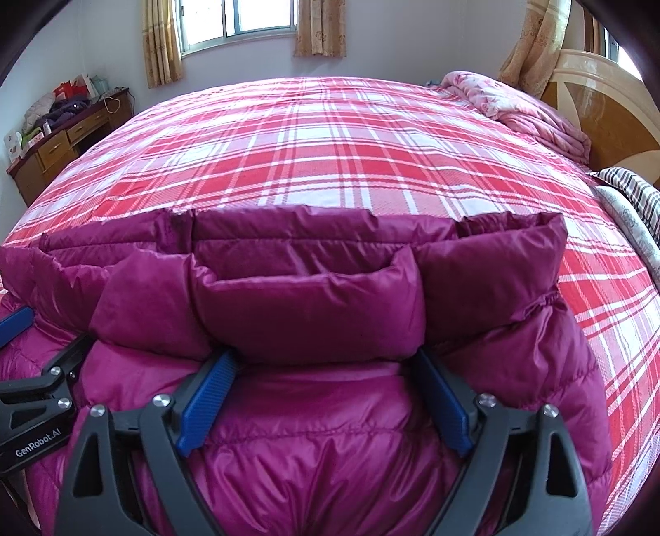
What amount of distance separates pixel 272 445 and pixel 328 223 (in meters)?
0.09

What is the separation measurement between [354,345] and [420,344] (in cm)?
3.0

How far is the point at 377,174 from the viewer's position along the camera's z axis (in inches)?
8.80

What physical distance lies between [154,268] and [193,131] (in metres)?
0.40

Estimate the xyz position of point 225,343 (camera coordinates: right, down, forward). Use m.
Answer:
(-0.039, 0.026, 0.095)

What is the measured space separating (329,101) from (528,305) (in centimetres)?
54.7

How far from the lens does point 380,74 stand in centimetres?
138.8

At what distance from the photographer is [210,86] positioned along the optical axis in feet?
4.75

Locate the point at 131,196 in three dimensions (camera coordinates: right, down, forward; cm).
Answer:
(-23.1, -10.2, 23.0)

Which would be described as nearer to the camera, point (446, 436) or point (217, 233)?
point (446, 436)

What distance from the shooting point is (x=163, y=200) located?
0.710ft

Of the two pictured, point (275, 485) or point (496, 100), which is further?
point (496, 100)

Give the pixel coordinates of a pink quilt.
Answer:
[520, 107]

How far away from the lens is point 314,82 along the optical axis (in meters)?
0.72

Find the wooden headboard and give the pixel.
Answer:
[611, 111]

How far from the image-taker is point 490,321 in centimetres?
8.6

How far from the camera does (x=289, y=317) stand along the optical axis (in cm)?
8.7

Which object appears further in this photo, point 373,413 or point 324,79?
point 324,79

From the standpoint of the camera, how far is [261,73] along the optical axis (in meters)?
1.41
